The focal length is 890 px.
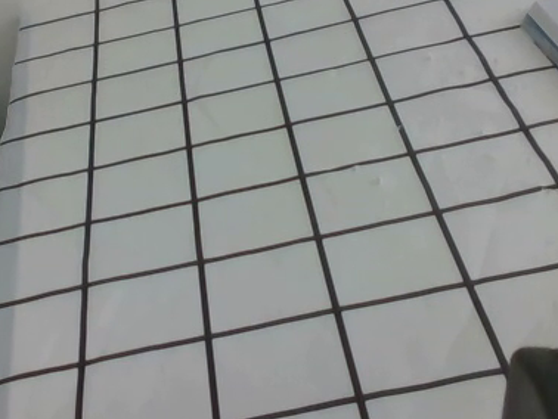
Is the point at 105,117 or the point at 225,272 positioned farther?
the point at 105,117

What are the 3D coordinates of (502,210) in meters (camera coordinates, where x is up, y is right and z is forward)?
(0.000, 0.086, 0.353)

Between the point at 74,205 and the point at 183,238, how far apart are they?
6.1 cm

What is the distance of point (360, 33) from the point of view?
46.6cm

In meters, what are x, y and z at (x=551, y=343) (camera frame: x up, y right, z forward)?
(-0.044, 0.090, 0.304)

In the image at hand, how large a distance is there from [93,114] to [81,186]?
0.058 meters

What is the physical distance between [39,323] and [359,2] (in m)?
0.254

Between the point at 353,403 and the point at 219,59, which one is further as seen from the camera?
the point at 219,59

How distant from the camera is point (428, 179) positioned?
37.3cm

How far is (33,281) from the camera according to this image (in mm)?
364

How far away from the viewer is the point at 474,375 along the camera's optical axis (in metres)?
0.299

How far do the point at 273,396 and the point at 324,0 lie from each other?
26.4 cm

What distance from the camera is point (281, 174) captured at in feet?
1.280

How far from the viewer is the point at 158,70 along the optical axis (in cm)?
47.0

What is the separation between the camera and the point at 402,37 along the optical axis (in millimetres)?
456

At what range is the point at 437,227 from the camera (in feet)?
1.153

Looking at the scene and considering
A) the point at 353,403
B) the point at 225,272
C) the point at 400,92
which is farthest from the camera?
the point at 400,92

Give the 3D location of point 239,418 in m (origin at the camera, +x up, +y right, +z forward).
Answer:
(-0.070, -0.013, 0.300)

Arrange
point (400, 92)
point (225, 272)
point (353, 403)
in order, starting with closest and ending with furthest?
point (353, 403)
point (225, 272)
point (400, 92)

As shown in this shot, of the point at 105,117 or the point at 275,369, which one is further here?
the point at 105,117

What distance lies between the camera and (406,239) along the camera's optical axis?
0.349 m

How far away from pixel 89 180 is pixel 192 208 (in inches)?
2.27

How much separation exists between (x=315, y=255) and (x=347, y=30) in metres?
0.166
